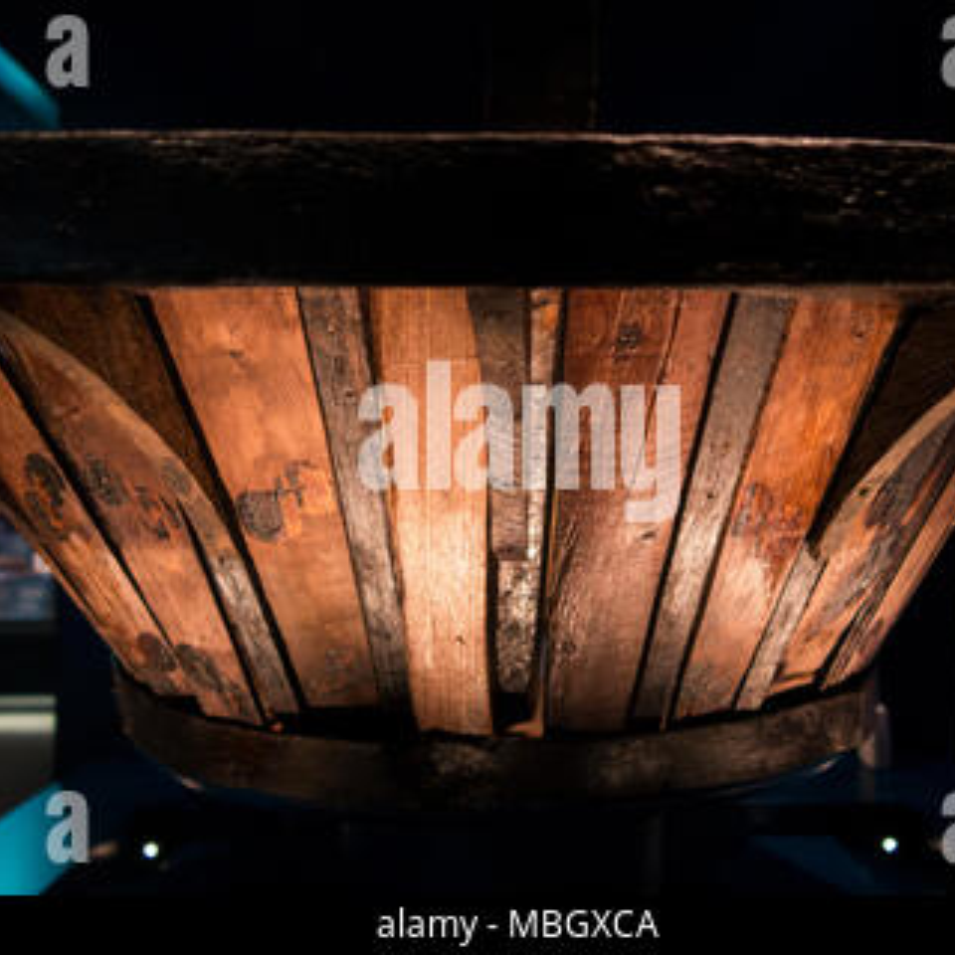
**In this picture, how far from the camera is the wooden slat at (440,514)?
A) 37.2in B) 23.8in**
A) 37.2in

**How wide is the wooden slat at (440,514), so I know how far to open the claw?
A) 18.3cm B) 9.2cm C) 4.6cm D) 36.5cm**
B) 9.2cm

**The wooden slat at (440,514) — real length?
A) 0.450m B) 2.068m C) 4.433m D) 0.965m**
A) 0.450m

